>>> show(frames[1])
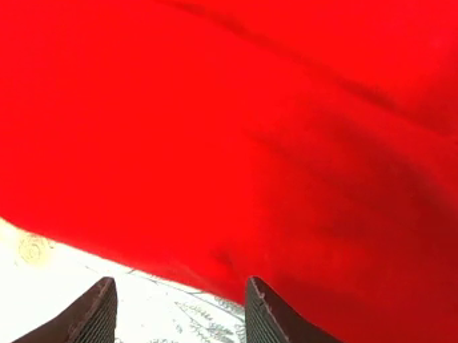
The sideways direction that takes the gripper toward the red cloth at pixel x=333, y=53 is right.
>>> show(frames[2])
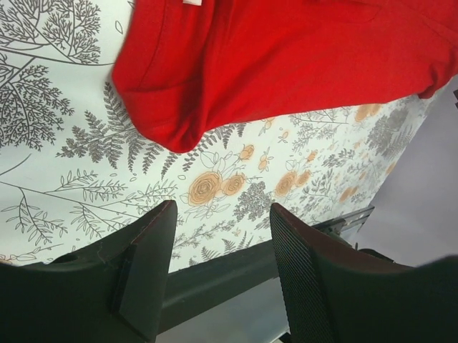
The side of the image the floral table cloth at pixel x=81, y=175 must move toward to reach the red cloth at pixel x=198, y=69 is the right.
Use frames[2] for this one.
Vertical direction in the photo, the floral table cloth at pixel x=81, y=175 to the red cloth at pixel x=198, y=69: up.
